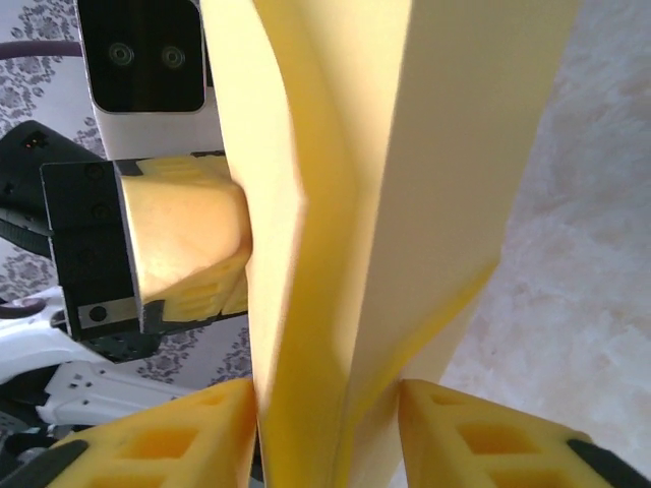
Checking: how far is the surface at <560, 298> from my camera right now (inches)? ~13.9 in
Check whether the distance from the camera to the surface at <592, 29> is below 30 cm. Nope
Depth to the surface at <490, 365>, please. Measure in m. ~0.380 m
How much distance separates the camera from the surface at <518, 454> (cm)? ~6.1 cm
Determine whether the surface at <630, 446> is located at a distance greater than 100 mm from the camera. Yep
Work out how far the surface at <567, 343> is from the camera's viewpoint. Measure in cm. ~32.7 cm
